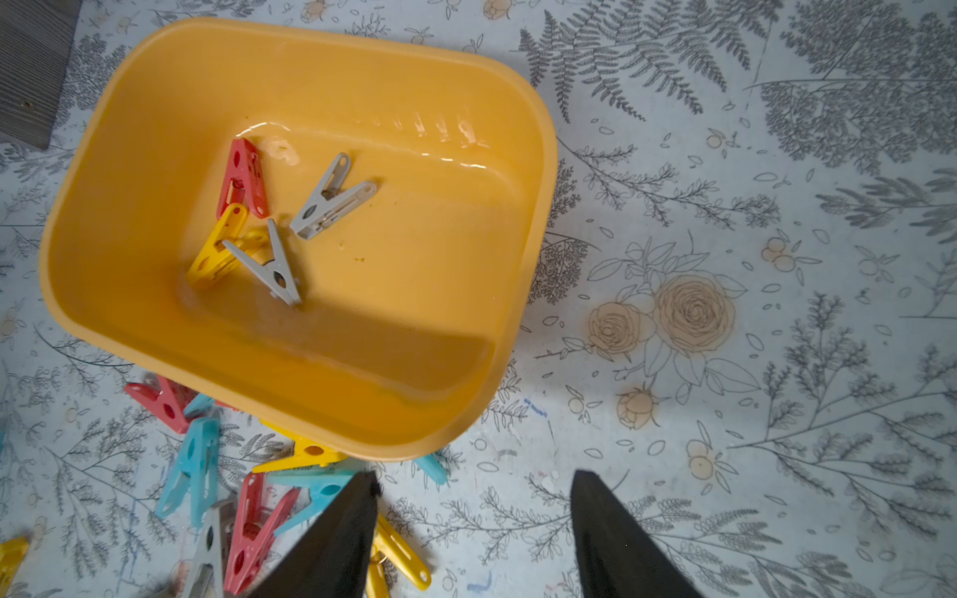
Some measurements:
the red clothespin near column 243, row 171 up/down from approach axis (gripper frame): Up: 6.0 centimeters
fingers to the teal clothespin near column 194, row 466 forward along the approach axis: 7.1 centimeters
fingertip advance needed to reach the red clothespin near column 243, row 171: 16.9 centimeters
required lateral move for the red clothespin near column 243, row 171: Left
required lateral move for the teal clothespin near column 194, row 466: Left
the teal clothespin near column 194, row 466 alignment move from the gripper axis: Left: 16.5 centimeters, down: 8.2 centimeters
